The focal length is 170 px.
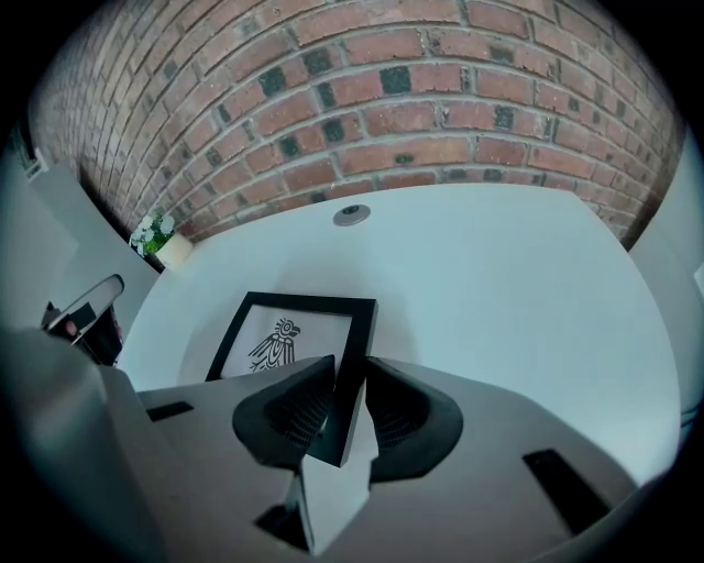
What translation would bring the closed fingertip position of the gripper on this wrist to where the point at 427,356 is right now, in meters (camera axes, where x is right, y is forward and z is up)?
(0.064, 0.008, -0.006)

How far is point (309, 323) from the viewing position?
0.15 metres

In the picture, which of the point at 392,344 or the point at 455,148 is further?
the point at 455,148

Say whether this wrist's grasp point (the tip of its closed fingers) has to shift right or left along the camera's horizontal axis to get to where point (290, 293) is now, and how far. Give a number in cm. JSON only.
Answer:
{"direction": "left", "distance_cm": 6.5}

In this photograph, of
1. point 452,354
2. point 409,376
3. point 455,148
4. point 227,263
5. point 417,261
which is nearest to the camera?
point 409,376

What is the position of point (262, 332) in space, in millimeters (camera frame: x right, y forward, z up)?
(-94, 157, -55)

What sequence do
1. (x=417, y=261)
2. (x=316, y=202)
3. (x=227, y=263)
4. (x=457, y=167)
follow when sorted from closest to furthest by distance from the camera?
(x=417, y=261) < (x=457, y=167) < (x=227, y=263) < (x=316, y=202)

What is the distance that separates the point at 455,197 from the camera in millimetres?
216

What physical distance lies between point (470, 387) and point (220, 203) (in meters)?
0.54

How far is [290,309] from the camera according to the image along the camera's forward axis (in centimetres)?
16.5

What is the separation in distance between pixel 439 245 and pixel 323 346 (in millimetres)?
158

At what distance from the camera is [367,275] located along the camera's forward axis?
0.565 feet

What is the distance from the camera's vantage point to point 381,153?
242 millimetres

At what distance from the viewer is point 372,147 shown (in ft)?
0.78

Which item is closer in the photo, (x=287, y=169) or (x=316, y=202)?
(x=287, y=169)

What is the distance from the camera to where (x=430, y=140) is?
21.1 centimetres

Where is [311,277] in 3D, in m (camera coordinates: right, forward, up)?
(-0.048, 0.191, 0.002)

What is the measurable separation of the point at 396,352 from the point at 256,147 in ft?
1.27

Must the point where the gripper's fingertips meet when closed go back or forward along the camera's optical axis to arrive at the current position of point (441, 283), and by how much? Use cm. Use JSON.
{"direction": "forward", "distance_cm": 4.0}

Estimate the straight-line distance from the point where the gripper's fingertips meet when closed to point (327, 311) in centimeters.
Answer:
5.5

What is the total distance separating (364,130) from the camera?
0.21 meters

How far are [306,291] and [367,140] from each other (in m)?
0.26

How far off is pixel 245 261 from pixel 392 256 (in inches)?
9.37

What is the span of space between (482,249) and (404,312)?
0.12 metres

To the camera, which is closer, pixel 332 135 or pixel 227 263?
pixel 332 135

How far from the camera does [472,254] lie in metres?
0.15

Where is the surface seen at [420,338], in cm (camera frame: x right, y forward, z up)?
(5.4, 12.4, -4.7)
